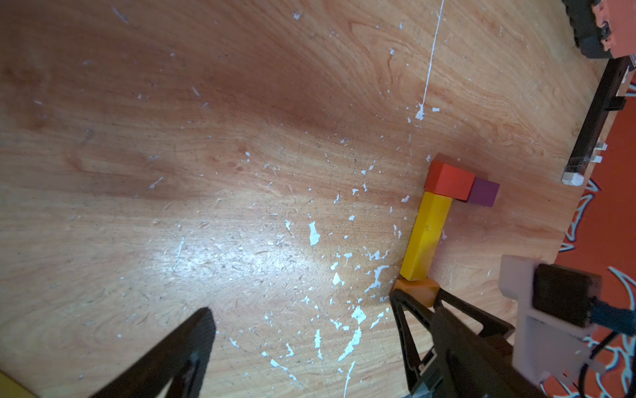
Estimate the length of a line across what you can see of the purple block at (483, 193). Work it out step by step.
Real size ≈ 2.9 cm
Edges: (479, 205), (488, 180)
Apparent size = √((488 − 479)² + (205 − 180)²) = 27 px
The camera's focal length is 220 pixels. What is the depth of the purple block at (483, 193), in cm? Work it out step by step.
Depth = focal length × real size ÷ apparent size = 220 × 2.9 ÷ 27 = 23.6 cm
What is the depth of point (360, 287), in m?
0.224
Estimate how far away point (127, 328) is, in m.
0.135
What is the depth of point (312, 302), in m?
0.199
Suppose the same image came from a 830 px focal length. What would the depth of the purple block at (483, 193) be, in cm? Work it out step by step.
Depth = focal length × real size ÷ apparent size = 830 × 2.9 ÷ 27 = 89.1 cm
